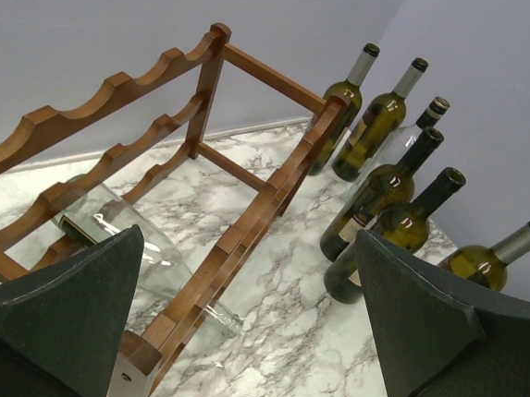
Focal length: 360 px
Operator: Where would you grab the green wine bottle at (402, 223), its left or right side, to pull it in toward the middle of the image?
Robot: Left
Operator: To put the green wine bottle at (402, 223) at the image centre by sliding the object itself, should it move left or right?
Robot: Left
